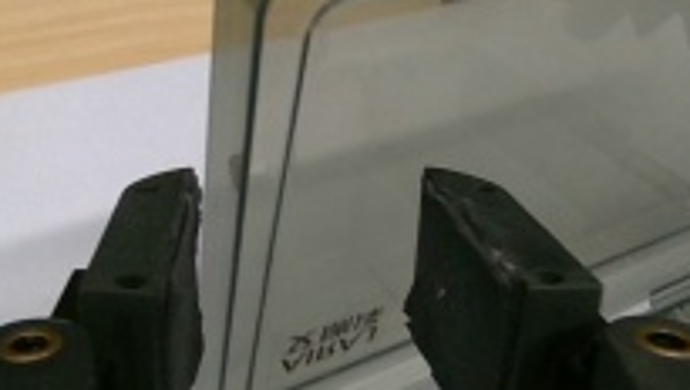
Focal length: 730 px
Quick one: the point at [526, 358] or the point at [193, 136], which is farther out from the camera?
the point at [193, 136]
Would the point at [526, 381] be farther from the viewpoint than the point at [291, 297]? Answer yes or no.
no
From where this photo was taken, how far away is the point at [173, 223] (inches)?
3.6 in
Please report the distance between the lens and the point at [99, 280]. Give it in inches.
3.1 in
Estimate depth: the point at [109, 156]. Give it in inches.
10.3 in
